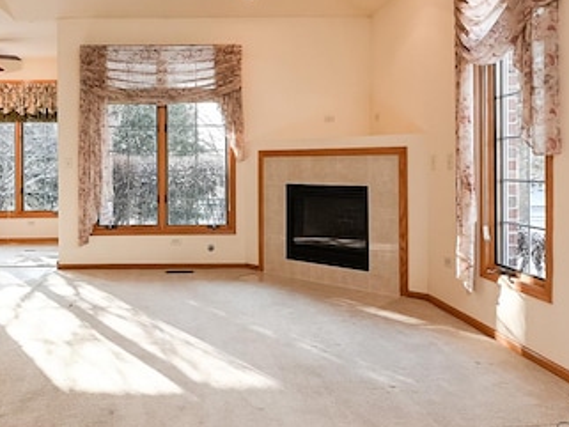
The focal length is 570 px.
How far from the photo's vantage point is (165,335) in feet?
13.1

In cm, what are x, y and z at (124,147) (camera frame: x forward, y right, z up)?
(632, -183, 75)

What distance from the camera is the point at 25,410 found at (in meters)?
2.72

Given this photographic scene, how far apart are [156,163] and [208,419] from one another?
413 cm

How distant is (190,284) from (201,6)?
2.97 m

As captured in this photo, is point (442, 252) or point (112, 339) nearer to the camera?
point (112, 339)

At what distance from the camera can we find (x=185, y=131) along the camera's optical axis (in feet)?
21.1

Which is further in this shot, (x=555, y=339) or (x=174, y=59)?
(x=174, y=59)

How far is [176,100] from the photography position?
621 cm

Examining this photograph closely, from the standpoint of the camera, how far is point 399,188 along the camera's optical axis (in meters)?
5.44

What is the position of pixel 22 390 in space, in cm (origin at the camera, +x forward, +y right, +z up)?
(295, -139, -94)

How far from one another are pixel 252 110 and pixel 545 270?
3580mm

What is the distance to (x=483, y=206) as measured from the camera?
4.40 metres

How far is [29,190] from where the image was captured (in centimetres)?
851

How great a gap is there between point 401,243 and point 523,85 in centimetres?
228

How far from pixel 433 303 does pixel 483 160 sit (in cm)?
144

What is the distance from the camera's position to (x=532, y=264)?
13.0ft

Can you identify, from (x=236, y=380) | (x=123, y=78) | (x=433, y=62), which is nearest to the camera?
(x=236, y=380)

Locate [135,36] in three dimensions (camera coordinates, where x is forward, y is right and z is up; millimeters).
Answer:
(6135, -1677, 1998)

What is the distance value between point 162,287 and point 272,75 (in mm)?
2661

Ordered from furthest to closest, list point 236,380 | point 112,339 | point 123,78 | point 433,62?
1. point 123,78
2. point 433,62
3. point 112,339
4. point 236,380

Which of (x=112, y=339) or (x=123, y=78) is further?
(x=123, y=78)

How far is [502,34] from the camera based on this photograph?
3.68 m
